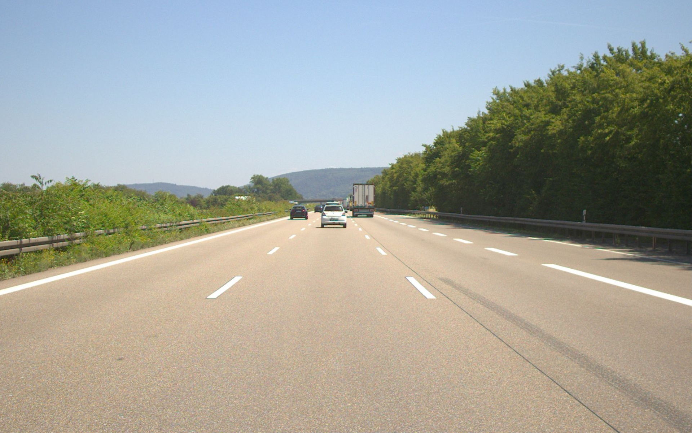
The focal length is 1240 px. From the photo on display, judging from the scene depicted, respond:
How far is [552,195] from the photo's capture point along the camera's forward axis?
247ft

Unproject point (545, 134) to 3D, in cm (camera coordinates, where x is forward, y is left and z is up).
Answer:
(7229, -1168, 473)

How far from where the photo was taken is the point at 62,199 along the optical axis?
102 feet

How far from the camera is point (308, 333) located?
14318 millimetres

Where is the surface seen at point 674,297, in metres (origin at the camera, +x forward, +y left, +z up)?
(19.99, -5.31, -1.30)

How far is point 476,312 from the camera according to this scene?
17117 mm

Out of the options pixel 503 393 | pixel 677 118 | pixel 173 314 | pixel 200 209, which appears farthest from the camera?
pixel 200 209

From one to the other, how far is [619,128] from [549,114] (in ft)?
56.4

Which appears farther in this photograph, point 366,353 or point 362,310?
point 362,310

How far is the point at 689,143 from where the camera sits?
46603 mm

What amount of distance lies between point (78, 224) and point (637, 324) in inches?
811

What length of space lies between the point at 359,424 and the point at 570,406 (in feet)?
5.61

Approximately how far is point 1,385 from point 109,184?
3544 cm

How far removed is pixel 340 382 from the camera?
10.4m

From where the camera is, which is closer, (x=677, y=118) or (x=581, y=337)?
(x=581, y=337)

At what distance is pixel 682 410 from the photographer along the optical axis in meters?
9.15

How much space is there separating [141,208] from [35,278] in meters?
20.2

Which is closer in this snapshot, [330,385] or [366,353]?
[330,385]

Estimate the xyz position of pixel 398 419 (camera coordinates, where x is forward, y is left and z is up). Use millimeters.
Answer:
(8666, -371, -1413)

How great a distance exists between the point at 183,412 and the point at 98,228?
2673 centimetres

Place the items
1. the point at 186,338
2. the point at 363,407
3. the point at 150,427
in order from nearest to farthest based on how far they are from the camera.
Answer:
1. the point at 150,427
2. the point at 363,407
3. the point at 186,338

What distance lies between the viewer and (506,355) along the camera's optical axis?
12.3 m

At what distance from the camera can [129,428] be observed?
823 cm
